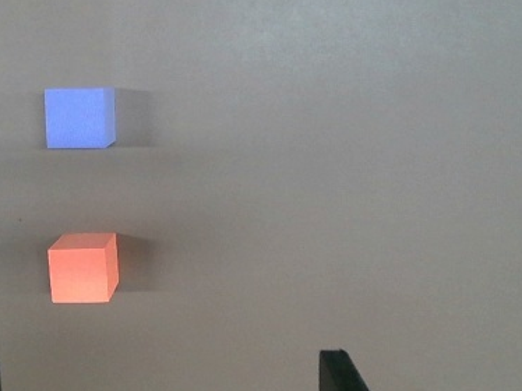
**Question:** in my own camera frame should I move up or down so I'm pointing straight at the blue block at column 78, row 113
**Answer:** up

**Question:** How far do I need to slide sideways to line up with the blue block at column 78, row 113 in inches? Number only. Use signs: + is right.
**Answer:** -4.1

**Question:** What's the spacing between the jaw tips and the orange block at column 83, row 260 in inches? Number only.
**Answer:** 16.7

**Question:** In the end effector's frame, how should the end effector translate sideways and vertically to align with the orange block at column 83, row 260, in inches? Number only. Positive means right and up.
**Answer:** -4.1, -3.5

